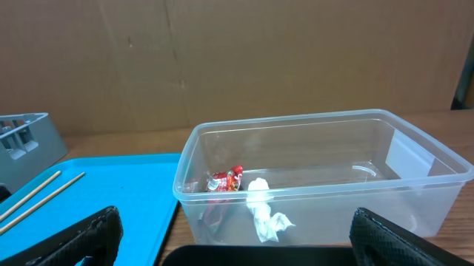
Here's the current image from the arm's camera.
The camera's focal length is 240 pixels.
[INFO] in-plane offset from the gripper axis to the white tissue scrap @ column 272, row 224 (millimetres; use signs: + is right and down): [43, 144]
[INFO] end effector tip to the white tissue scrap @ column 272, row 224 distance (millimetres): 204
